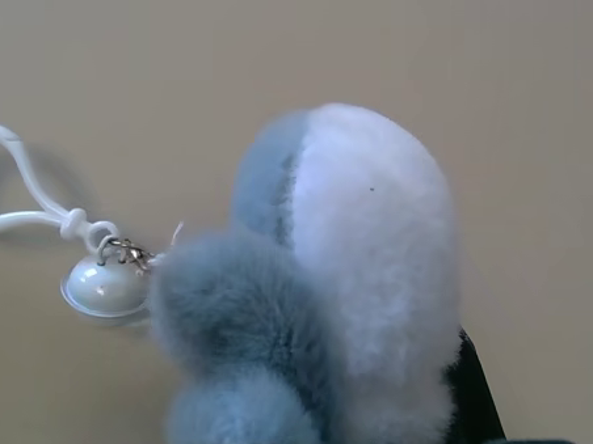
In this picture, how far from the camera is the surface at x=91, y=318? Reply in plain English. Relative to the camera, the surface at x=91, y=318 sits at a depth of 13.8 centimeters.
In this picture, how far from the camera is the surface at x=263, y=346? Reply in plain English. Relative to the camera, the surface at x=263, y=346 sits at a depth of 11.3 centimeters.
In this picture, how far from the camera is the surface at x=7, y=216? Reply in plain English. Relative to the camera, the surface at x=7, y=216 sits at a depth of 13.5 centimeters.
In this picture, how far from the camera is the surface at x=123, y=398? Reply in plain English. Relative to the camera, the surface at x=123, y=398 sits at a depth of 13.6 centimeters.
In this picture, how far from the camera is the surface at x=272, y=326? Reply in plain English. Relative to the camera, the surface at x=272, y=326 sits at a depth of 11.3 centimeters.
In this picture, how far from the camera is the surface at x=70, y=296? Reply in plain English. Relative to the camera, the surface at x=70, y=296 sits at a depth of 13.6 centimeters.
